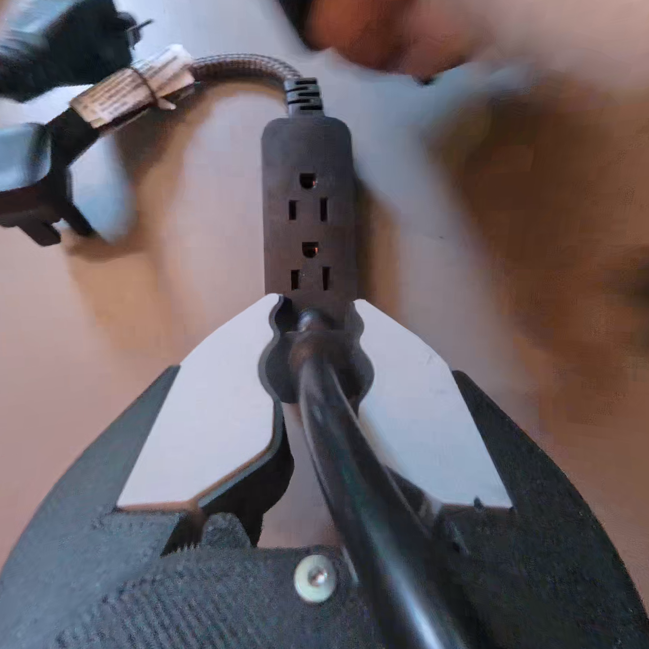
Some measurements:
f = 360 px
<question>Distance from camera to the black power strip at pixel <308, 211> minus distance to the black plug at pixel <315, 355>: what is it, in inches? A rough figure will do.</question>
<answer>My estimate is 2 inches.</answer>
<question>Distance from camera to the paper tag at pixel <135, 88> minus distance to the spot at <451, 493>: what is it, in inches? A rough figure will do.</question>
<answer>My estimate is 3 inches.</answer>
<question>Distance from camera to the spot at <76, 189> minus distance to the spot at <366, 7>: what is it, in inches? A rough figure will do.</question>
<answer>My estimate is 3 inches.</answer>
<question>What is the distance between the camera and the spot at <599, 292>, in inches? A rough figure will do.</question>
<answer>Estimated at 7 inches.</answer>
<question>Quick one: depth of the spot at <89, 385>, in inches? A rough figure will do.</question>
<answer>I'd estimate 6 inches.</answer>
<question>What is the distance between the camera and the spot at <62, 431>, in inches? A rough figure will do.</question>
<answer>It's about 6 inches away.</answer>
<question>What's the depth to the spot at <187, 78>, in inches? A rough figure will do.</question>
<answer>Looks like 6 inches.</answer>
